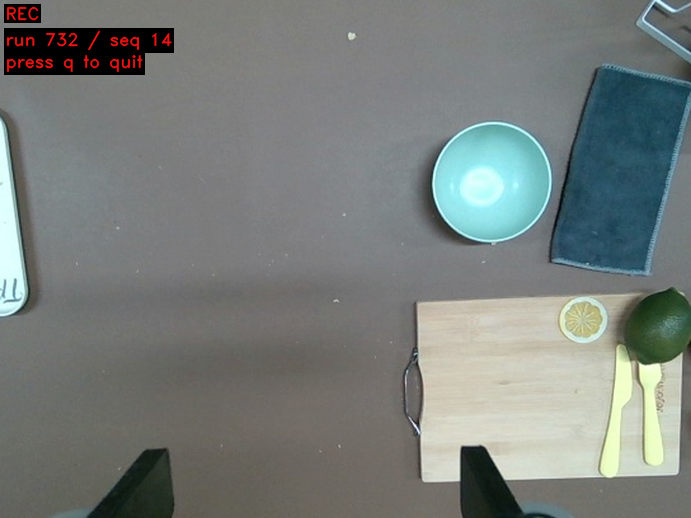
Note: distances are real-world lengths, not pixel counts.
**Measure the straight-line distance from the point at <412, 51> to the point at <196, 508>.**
As the crow flies, the point at <412, 51> to the point at <196, 508> is 650 mm.

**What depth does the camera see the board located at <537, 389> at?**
From the lens, the board located at <537, 389> is about 606 mm away.

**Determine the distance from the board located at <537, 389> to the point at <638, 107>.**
From the board located at <537, 389> to the point at <638, 107> it is 359 mm.

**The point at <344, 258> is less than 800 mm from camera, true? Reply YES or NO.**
YES

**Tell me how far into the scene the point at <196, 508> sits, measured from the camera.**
Looking through the camera, the point at <196, 508> is about 648 mm away.

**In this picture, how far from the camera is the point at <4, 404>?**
The camera is separated from the point at <4, 404> by 646 mm.

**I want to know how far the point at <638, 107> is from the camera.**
The image puts the point at <638, 107> at a depth of 580 mm.

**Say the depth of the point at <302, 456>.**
Looking through the camera, the point at <302, 456> is about 636 mm away.

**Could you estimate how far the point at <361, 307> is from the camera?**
The depth of the point at <361, 307> is 618 mm.

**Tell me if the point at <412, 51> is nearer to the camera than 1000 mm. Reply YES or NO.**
YES

